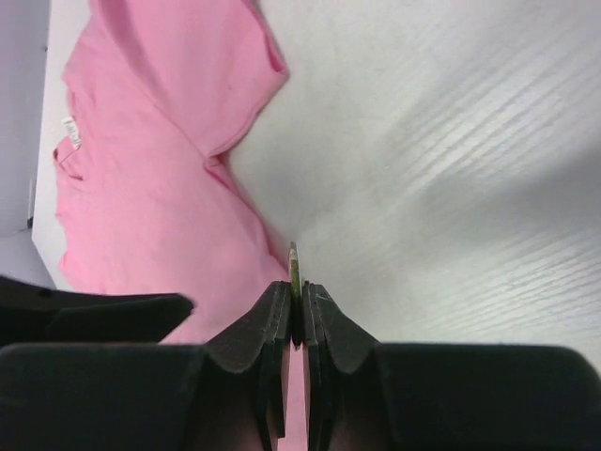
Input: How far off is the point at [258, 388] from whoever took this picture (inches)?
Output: ~1.9 in
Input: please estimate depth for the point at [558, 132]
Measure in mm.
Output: ~143 mm
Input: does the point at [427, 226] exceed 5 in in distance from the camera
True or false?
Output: true
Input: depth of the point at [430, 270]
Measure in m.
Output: ~0.198 m
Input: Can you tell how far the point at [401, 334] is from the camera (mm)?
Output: ~225 mm
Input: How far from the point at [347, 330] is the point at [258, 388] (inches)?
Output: ~1.7 in
